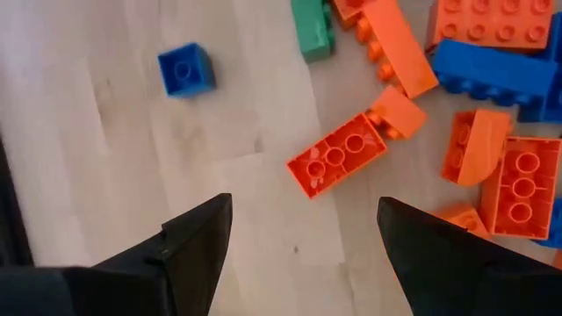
Operator question: how far should I jog the arm left/right and up/down to center on the little blue block at (185, 70)?
The move is 8.5 cm to the left and 4.6 cm up.

The lone orange block at (335, 162) right of the gripper?
yep

how far do I still have to push forward to be even with the lone orange block at (335, 162)
Roughly 8.8 cm.

After a 8 cm push forward along its pointing axis, is the end effector still shy of the little blue block at (185, 70)?
yep

